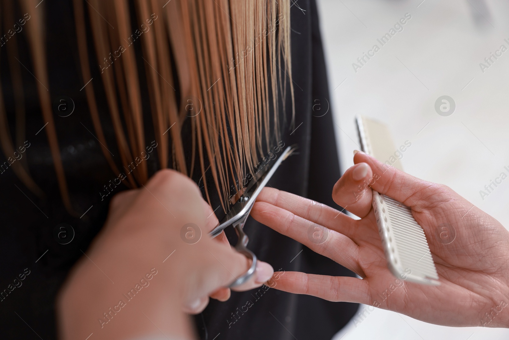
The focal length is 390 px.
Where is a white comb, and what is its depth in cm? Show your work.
Pixel: (396, 215)
Endpoints: (365, 118), (419, 283)
Size in pixels = √((419 − 365)² + (283 − 118)²) = 174 px
Actual size ≈ 16.0 cm
Distance from the camera = focal length × actual size ÷ size in pixels = 390 × 16.0 ÷ 174 = 35.9 cm
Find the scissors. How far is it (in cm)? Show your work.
Pixel: (244, 213)
Endpoints: (228, 287), (289, 146)
Size in pixels = √((289 − 228)² + (287 − 146)²) = 154 px
Actual size ≈ 13.9 cm
Distance from the camera = focal length × actual size ÷ size in pixels = 390 × 13.9 ÷ 154 = 35.2 cm
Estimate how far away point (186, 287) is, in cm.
28.2
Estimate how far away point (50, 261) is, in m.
0.253
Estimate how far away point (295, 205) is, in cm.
42.8
